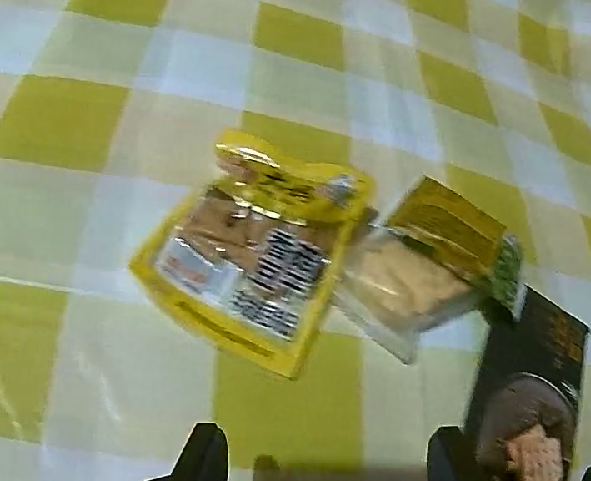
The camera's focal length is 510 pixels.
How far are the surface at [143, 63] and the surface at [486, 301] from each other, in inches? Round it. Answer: 8 inches.
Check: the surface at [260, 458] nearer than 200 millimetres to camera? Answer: Yes.
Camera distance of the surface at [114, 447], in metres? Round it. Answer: 0.15 metres.
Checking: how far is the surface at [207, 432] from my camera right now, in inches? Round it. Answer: 4 inches.
